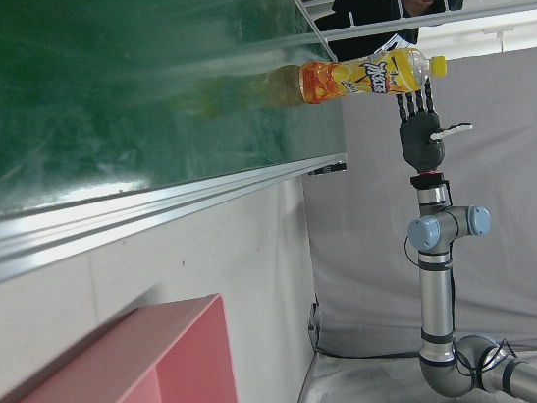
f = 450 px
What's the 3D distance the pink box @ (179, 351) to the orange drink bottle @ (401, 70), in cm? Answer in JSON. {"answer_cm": 50}
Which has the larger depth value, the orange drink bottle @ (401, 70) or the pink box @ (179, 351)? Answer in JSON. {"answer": "orange drink bottle"}
